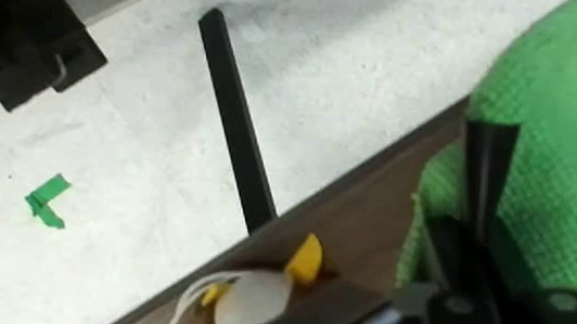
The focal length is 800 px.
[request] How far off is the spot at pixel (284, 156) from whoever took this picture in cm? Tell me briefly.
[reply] Close to 109.8cm.
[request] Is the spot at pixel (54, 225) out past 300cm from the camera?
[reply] no
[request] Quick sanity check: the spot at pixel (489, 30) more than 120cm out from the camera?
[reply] no
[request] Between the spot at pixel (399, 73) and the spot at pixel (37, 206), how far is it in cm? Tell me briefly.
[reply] Best guess: 56.1cm.
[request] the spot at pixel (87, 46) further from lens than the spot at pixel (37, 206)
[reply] no
